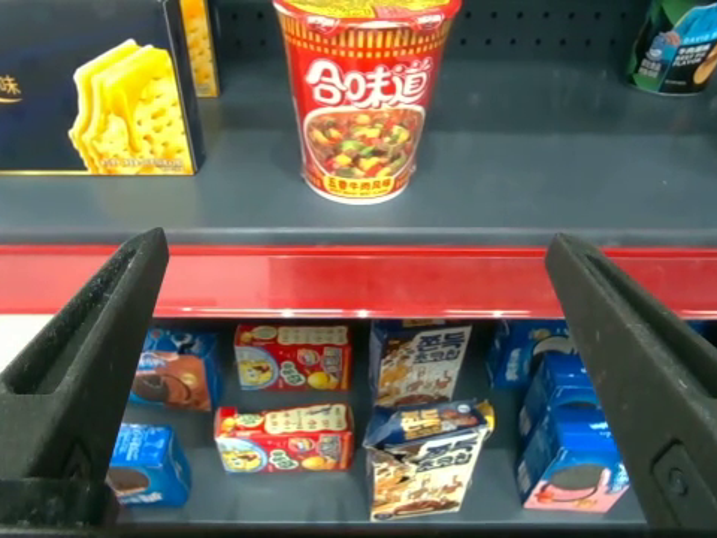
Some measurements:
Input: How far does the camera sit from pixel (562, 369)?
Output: 56.8 centimeters.
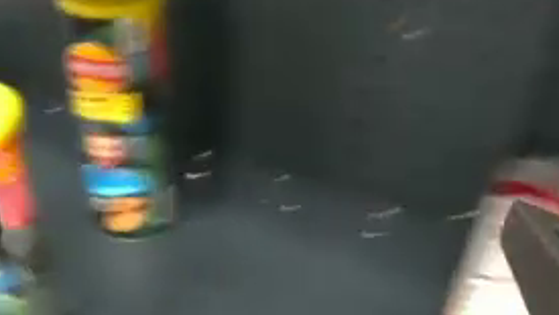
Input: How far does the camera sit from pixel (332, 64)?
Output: 50.0 centimeters.
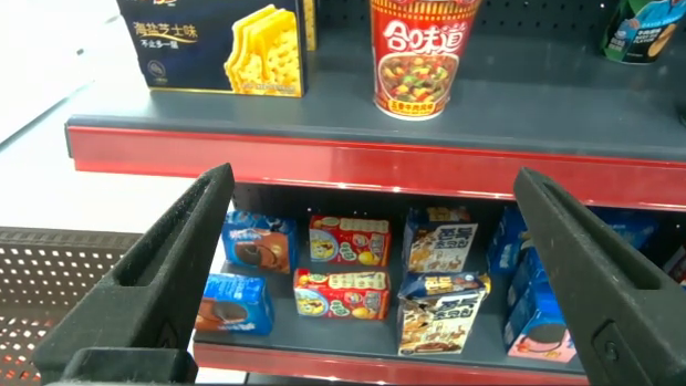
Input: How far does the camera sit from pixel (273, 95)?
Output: 35.2 centimeters.
